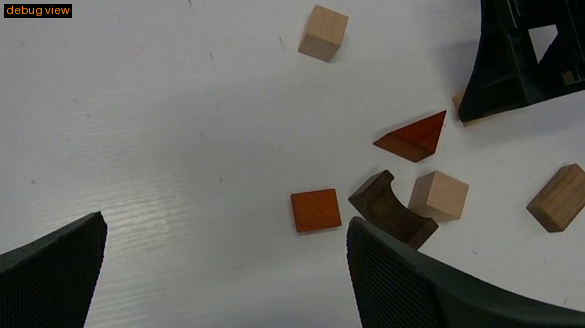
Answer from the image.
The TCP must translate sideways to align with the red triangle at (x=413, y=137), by 14.2 centimetres to the right.
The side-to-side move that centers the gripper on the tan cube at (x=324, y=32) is 7.2 centimetres to the right.
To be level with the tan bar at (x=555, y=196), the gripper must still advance 13.4 centimetres.
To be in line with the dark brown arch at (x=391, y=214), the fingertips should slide 12.6 centimetres to the right.
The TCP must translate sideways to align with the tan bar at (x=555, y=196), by 27.5 centimetres to the right.
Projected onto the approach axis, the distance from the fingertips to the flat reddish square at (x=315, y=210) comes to 10.2 centimetres.
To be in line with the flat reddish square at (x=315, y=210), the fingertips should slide 6.3 centimetres to the right.
